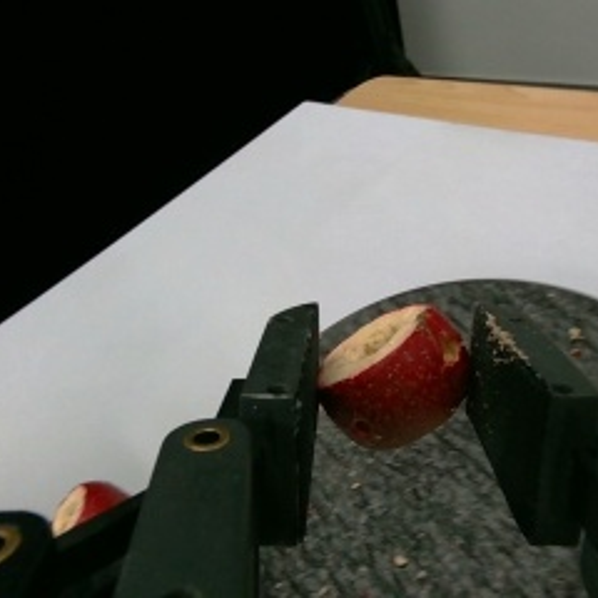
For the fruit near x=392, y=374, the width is 2.7 cm.
